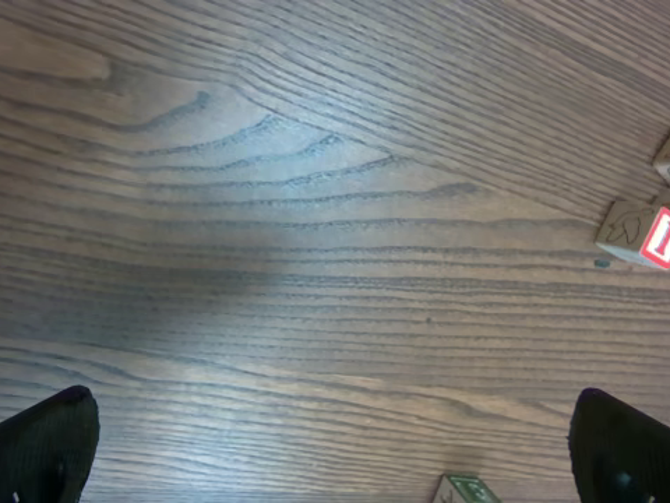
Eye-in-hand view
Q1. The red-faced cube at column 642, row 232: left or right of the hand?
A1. right

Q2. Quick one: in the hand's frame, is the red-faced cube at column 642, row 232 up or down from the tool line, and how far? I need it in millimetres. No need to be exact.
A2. down: 31 millimetres

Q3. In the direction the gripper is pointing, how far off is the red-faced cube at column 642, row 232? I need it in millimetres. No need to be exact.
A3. about 166 millimetres

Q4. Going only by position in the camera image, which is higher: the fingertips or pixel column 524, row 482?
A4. the fingertips

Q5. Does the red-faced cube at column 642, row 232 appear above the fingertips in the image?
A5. yes

